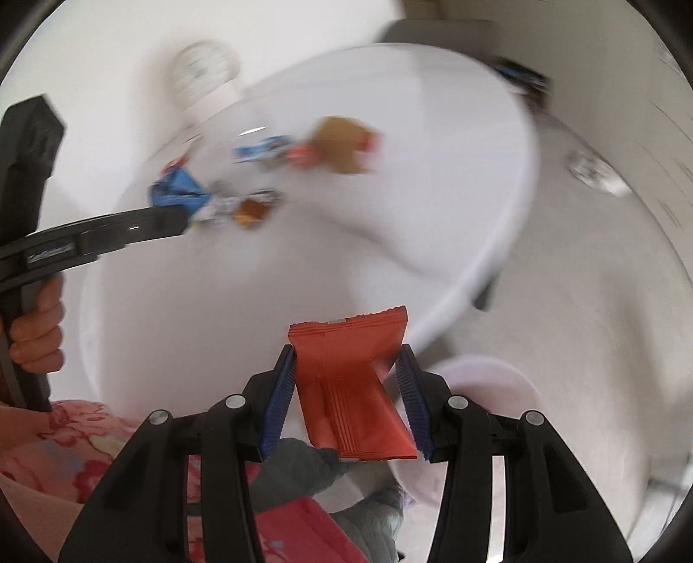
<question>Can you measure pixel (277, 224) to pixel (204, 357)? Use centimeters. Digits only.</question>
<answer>17.1</answer>
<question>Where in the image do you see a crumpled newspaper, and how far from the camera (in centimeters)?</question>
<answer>not found</answer>
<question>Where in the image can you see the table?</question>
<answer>(390, 243)</answer>
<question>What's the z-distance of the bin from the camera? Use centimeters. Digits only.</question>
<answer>44.6</answer>
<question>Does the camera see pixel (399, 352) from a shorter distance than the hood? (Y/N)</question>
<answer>no hood in this image</answer>
